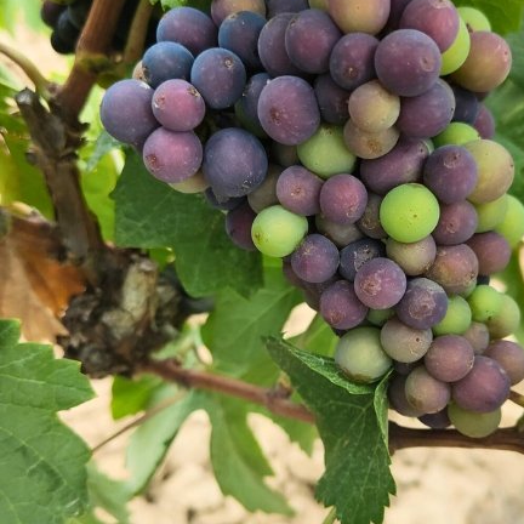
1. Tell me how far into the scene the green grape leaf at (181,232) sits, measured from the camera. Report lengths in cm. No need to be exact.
It's 32 centimeters away.
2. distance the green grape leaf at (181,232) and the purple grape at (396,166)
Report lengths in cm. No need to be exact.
Straight line: 9 centimeters.
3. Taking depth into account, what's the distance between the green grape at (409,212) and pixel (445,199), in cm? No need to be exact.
Looks like 1 centimeter.
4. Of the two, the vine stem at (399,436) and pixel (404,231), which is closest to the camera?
It's pixel (404,231).
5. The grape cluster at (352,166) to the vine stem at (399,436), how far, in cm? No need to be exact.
I'd say 8 centimeters.
